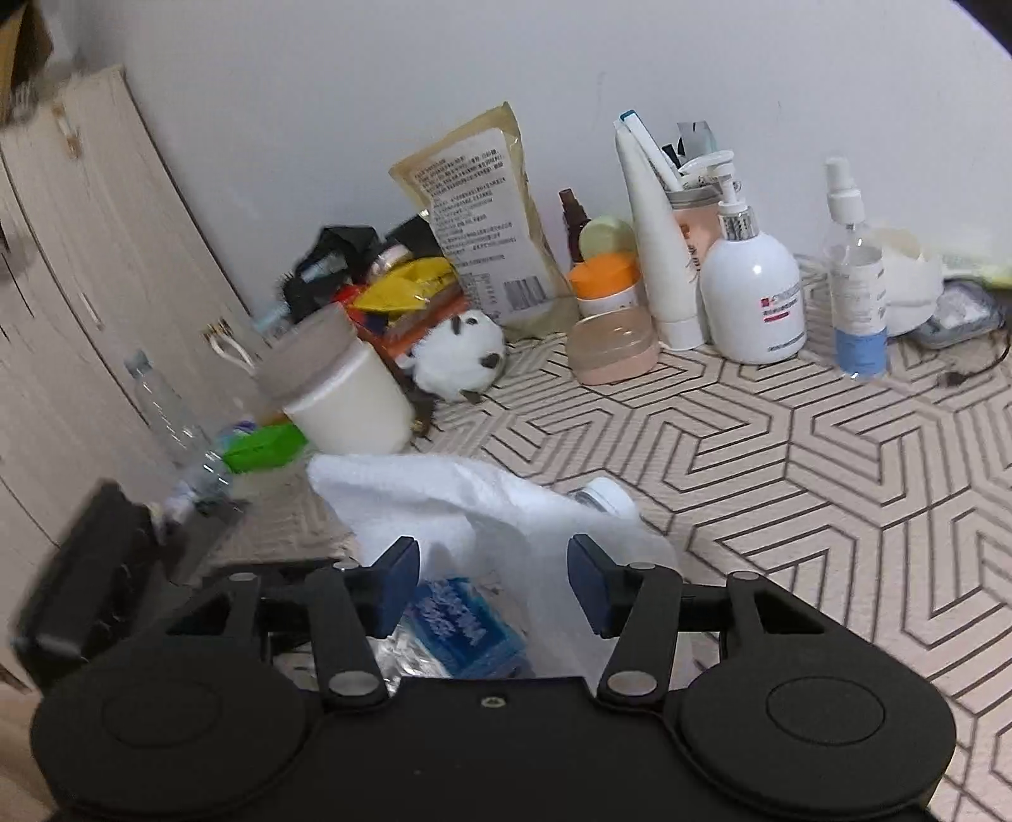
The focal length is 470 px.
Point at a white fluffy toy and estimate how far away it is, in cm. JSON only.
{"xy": [462, 355], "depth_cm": 40.8}
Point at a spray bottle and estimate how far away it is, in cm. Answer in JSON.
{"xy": [750, 284], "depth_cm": 26.2}
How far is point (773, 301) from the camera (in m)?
0.26
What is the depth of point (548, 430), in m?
0.35
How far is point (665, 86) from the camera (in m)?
0.34
